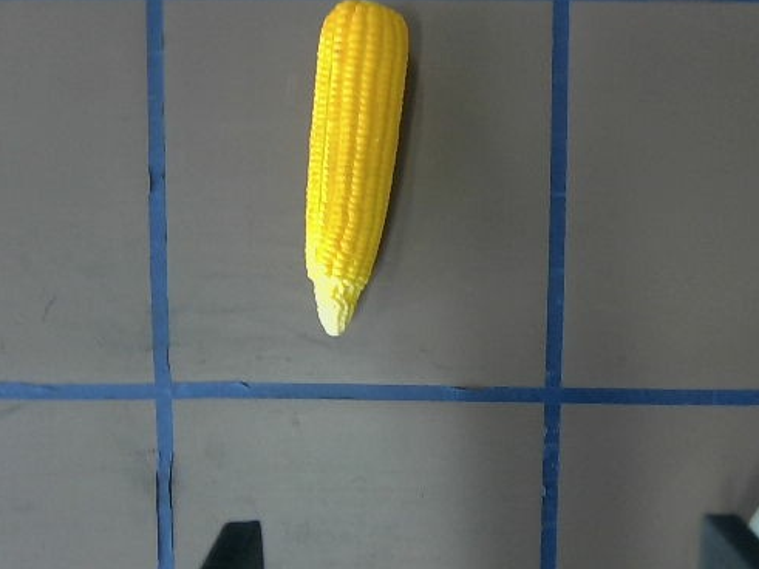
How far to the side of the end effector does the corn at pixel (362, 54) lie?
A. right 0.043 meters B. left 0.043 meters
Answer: B
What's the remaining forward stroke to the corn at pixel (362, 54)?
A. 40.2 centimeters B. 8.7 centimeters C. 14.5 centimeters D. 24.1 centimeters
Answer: D
